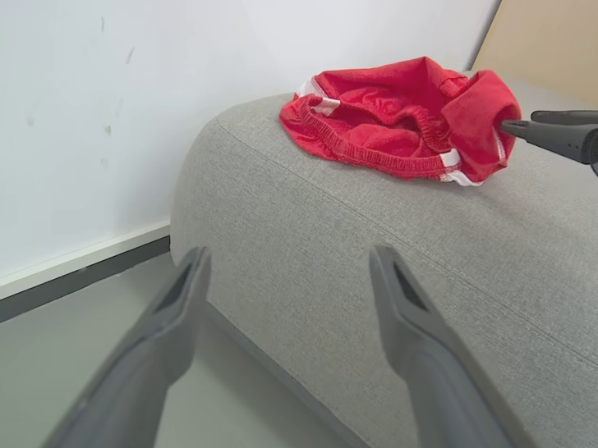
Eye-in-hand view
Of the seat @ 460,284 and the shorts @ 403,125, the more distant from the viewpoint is the shorts.
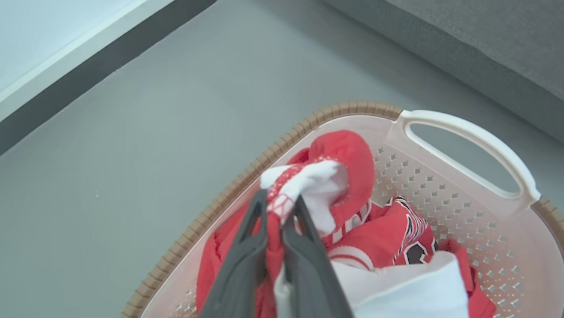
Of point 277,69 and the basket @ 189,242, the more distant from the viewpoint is point 277,69.
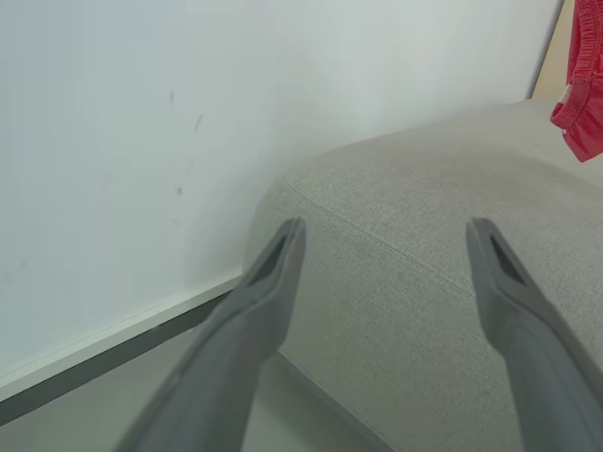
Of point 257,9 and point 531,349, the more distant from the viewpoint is point 257,9.
